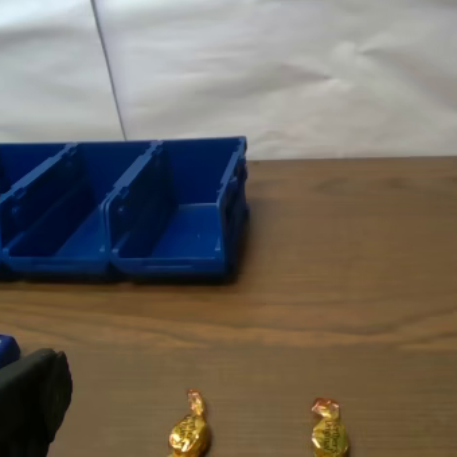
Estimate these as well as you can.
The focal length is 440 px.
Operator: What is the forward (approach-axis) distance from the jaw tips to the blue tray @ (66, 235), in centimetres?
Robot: 31.8 centimeters
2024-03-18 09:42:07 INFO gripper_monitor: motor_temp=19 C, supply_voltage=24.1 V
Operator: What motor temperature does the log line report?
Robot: The log line reports a motor temperature of 19 C.
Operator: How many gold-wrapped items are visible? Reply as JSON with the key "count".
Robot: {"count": 2}
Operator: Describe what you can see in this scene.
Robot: Blue plastic bins stand side by side on a brown wooden surface, in front of a wrinkled white backdrop. Some small items in shiny gold wrappers lie near the bottom of the picture. Part of a dark object shows at the lower left, with a bit of something blue beside it.
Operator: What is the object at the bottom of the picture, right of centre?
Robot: It is a small item in a shiny gold wrapper with a twisted end, like a wrapped candy.
